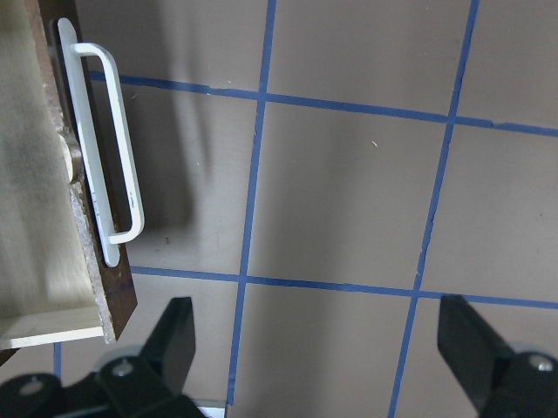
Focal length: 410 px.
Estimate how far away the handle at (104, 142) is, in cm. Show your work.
Physical size ≈ 16.6 cm
Opposite edges: (86, 43), (123, 242)
Apparent size = sqrt((123 - 86)^2 + (242 - 43)^2) = 202 px
Depth = focal length * physical size / apparent size = 410 * 16.6 / 202 = 33.7 cm
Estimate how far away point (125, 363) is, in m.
0.101
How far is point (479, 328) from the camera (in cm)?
11.9
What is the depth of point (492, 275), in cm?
56.3
